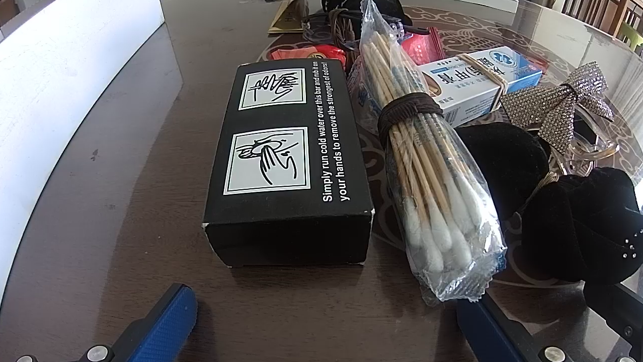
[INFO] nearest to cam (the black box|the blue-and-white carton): the black box
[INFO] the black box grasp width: 5.1 cm
